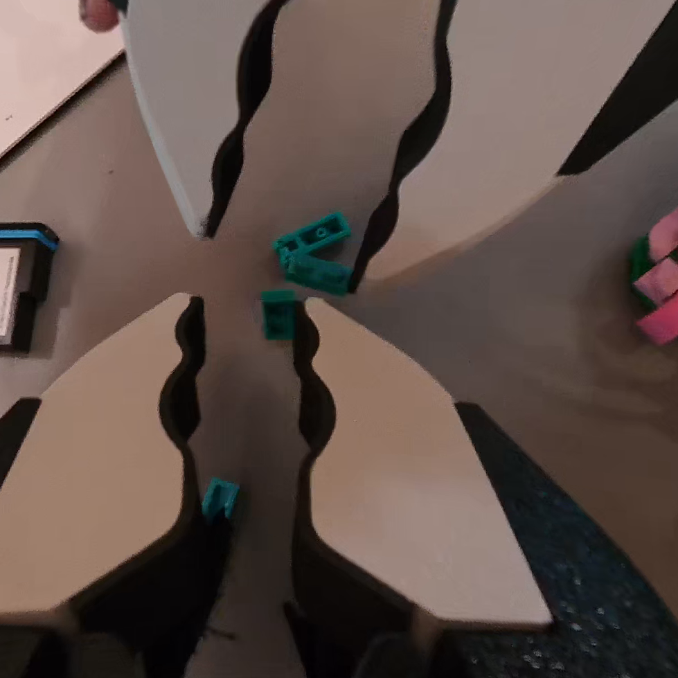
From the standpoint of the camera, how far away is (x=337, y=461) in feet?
0.274

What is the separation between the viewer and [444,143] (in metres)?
0.099

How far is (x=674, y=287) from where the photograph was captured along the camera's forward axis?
160mm

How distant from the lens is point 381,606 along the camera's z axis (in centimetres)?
6.7

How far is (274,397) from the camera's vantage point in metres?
0.162

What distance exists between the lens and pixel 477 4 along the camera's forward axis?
0.272 feet

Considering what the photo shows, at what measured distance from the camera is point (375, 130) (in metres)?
0.184

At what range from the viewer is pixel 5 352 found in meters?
0.163

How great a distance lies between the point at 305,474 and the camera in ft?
0.264
